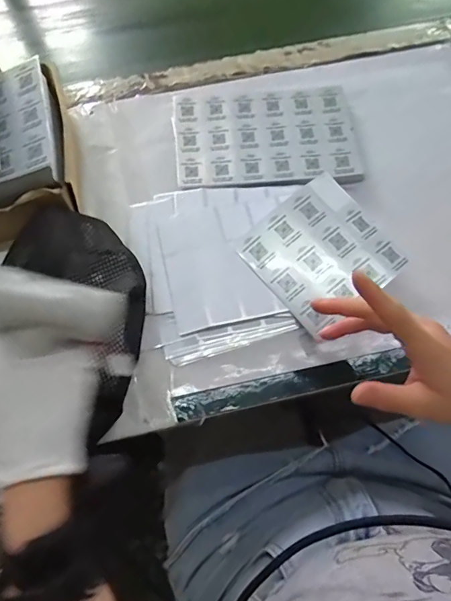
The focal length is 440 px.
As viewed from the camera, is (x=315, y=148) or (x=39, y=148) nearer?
(x=39, y=148)

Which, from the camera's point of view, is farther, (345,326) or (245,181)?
(245,181)

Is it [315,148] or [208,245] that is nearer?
[208,245]

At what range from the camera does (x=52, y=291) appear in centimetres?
26.1

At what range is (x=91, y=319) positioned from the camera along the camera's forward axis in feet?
0.89

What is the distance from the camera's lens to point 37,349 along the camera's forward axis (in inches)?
10.50

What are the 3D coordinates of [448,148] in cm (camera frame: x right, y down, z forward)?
(28.3, -19.3, 57.5)

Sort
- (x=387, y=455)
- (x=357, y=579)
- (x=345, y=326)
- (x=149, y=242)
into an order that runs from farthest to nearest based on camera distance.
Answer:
1. (x=387, y=455)
2. (x=149, y=242)
3. (x=345, y=326)
4. (x=357, y=579)

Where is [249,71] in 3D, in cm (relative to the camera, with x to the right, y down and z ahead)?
(3.0, -28.5, 56.2)

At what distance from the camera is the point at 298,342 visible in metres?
0.44

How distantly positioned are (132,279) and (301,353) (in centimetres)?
18.2

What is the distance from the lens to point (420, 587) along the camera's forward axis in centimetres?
25.0

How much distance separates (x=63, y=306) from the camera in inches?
10.35

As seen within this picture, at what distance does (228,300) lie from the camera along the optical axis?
0.44m

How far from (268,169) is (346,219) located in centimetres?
10.7

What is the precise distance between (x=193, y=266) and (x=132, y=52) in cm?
66.5

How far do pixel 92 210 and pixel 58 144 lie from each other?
72mm

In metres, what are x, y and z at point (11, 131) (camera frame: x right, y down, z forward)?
(-0.208, -0.164, 0.427)

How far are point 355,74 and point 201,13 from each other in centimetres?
40.9

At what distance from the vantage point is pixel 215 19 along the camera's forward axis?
2.744 feet

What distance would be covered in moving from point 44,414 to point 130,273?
7.55 inches

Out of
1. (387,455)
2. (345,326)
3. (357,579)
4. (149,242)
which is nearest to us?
(357,579)

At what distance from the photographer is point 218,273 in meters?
0.45
